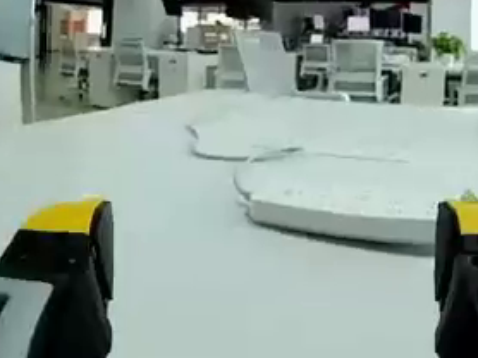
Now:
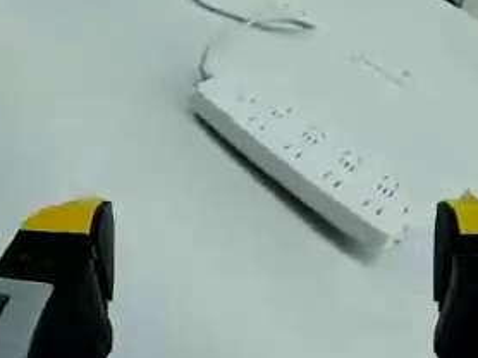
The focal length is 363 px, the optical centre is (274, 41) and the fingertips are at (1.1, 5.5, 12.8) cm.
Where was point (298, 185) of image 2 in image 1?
[373, 227]
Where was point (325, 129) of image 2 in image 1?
[371, 190]
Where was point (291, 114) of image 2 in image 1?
[337, 191]
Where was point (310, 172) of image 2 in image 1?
[377, 213]
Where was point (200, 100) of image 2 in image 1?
[258, 207]
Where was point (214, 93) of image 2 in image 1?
[267, 197]
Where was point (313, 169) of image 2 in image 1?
[377, 211]
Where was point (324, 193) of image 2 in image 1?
[395, 220]
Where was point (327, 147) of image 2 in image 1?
[378, 199]
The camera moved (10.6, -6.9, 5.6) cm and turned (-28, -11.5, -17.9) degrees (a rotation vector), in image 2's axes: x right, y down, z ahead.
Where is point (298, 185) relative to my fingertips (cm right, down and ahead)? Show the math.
In image 1: (373, 227)
Lens distortion: too large to triangulate
Estimated depth ≈ 28.2 cm
Right of the camera ≈ 2.0 cm
Down from the camera ≈ 11.8 cm
From the fingertips = (right, down, depth) − fingertips = (2.0, 11.8, 28.2) − (1.1, 5.5, 12.8) = (0.9, 6.3, 15.4) cm
Would closing now pinch that exact spot? no
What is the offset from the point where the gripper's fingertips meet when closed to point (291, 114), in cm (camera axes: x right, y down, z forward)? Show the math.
In image 1: (337, 191)
Lens distortion: significant, but it mostly cancels in the depth
Without the rotation = (337, 191) rotated by (28, 11.5, 17.9) degrees = (386, 33)
Parallax in x = 386 − 291 = 95 px
Pixels from centre = 386 − 274 = 112 px
Depth = (focal length × move right − pixels from centre × move ahead) ÷ parallax = (363 × 10.6 − 112 × 5.6) ÷ 95 = (3847.8 − 627.2) ÷ 95 = 3220.6 ÷ 95 = 33.9 cm
Right of the camera = (x − centre x) × depth ÷ focal length = (291 − 274) × 33.9 ÷ 363 = 1.6 cm
Down from the camera = (y − centre y) × depth ÷ focal length = (114 − 41) × 33.9 ÷ 363 = 6.8 cm
From the fingertips = (right, down, depth) − fingertips = (1.6, 6.8, 33.9) − (1.1, 5.5, 12.8) = (0.5, 1.3, 21.1) cm
Would closing now pinch that exact spot? no
